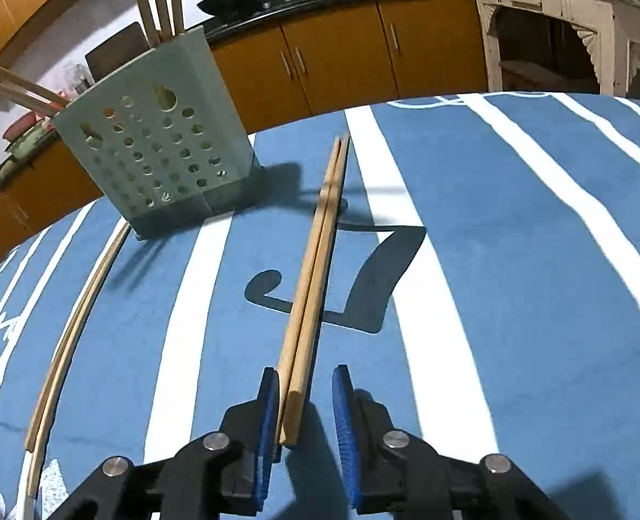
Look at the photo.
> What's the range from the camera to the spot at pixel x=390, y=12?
1.002 m or so.
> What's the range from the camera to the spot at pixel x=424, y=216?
0.196 m or so.
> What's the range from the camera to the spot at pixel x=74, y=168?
1.370 m or so.
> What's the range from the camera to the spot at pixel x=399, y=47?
1.112 m or so.
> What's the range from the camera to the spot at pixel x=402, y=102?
0.334 m or so.
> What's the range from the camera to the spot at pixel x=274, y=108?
1.298 m or so.
